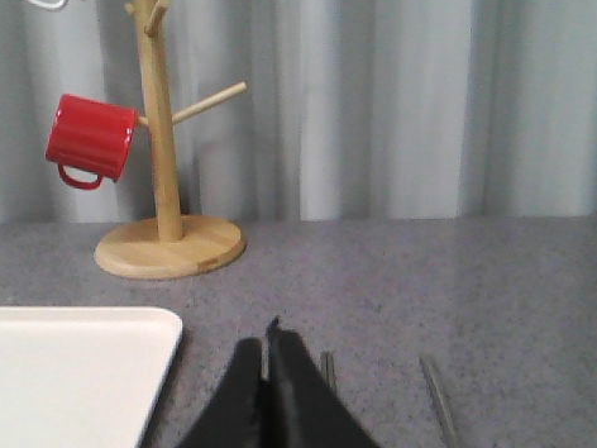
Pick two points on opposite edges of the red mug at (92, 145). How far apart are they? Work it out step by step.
Physical size ≈ 6.8 cm
Edge pixels: (49, 134), (128, 154)
Apparent size = √((128 - 49)² + (154 - 134)²) = 81 px
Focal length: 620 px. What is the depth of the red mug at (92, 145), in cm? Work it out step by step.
Depth = focal length × physical size / apparent size = 620 × 6.8 / 81 = 52.0 cm
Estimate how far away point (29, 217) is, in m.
0.743
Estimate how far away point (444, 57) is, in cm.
64.9
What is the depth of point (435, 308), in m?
0.504
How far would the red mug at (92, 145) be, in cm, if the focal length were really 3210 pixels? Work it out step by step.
Depth = focal length × physical size / apparent size = 3210 × 6.8 / 81 = 269.5 cm
